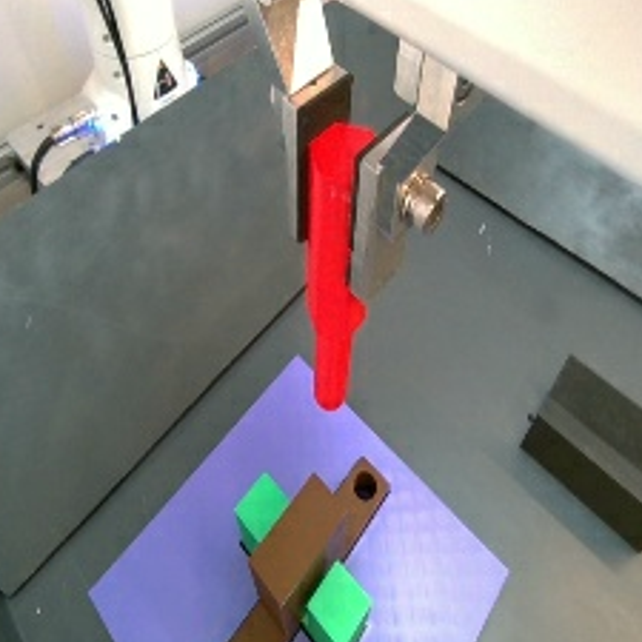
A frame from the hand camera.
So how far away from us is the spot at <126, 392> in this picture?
429 millimeters from the camera.
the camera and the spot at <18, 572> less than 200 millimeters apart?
No.
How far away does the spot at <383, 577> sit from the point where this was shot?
The camera is 339 millimeters from the spot at <383, 577>.
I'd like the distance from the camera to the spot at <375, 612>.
The depth is 327 millimeters.
